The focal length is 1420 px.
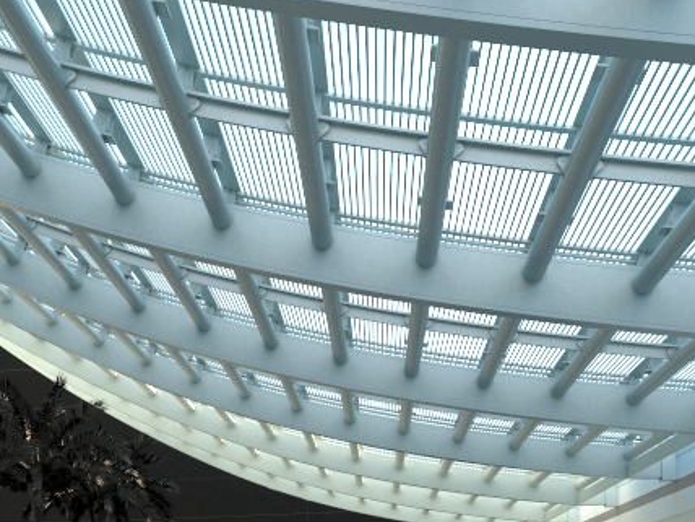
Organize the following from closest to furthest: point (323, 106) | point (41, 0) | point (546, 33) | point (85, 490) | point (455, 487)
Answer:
point (546, 33) → point (41, 0) → point (323, 106) → point (455, 487) → point (85, 490)

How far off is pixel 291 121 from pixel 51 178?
422 centimetres

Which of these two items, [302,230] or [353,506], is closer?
[302,230]

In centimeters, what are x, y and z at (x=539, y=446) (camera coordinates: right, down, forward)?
(334, 320, 2512)

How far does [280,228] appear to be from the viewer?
1356 centimetres

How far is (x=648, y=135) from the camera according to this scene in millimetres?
10565

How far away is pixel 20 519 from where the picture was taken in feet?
143

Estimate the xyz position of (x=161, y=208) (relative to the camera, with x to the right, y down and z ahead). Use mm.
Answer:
(-1741, -488, 13639)

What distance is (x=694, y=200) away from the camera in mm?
10926

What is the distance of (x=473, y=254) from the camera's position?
1345 cm

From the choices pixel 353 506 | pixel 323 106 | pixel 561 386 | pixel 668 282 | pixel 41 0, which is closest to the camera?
pixel 41 0

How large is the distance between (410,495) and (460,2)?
100 feet

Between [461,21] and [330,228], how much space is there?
5.71m

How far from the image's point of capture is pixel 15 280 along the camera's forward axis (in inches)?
780

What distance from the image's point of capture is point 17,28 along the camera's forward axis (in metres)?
9.71

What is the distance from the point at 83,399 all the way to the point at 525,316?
32.3m

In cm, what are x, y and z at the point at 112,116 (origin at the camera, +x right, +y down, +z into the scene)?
(-200, -121, 1246)

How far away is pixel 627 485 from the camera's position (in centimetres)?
2967

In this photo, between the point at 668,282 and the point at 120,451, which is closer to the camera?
the point at 668,282

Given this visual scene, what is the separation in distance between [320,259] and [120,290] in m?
5.58

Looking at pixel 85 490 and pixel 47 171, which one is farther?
pixel 85 490

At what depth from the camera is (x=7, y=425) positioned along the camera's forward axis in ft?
106

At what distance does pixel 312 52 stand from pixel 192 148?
1.68 metres
